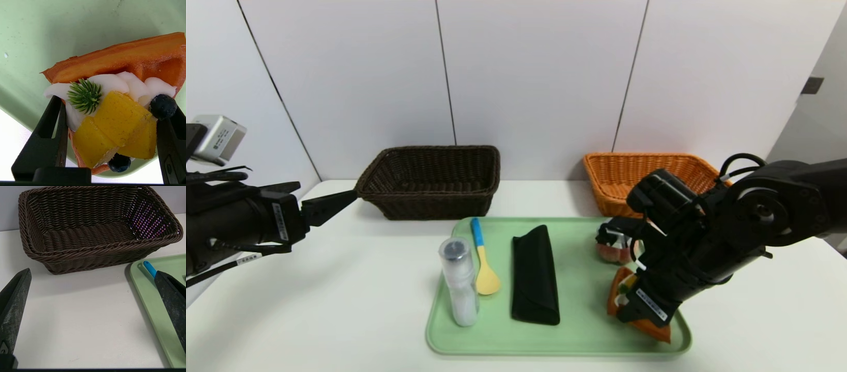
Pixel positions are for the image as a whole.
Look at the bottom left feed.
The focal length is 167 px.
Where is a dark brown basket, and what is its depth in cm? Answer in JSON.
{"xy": [95, 229], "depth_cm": 43.2}
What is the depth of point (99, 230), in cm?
43.1
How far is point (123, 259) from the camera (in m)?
0.360
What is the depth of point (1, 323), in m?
0.073
